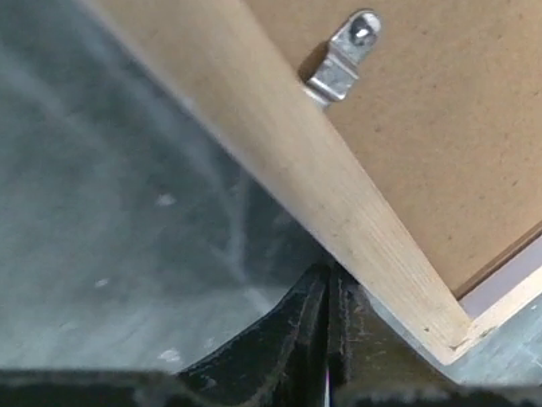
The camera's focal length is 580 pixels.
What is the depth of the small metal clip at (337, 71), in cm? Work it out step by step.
Real size ~ 2.0 cm
Opposite edges: (319, 104), (370, 11)
Size in pixels = sqrt((370 - 319)**2 + (104 - 11)**2) = 106 px
Distance from the camera = focal length * real size / size in pixels = 580 * 2.0 / 106 = 10.9 cm
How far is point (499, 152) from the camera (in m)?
0.148
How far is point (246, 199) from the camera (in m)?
0.124
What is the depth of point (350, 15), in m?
0.103
